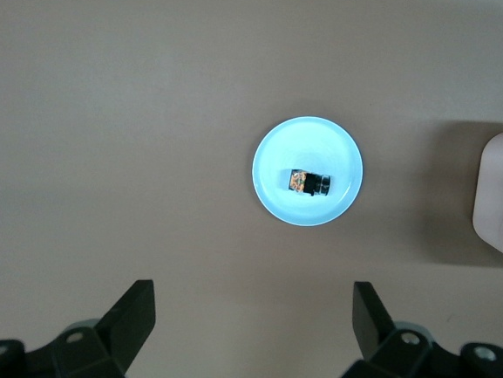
To fit around the blue plate, the fingers should spread 18.6 centimeters.
The camera is separated from the blue plate by 58.0 centimeters.
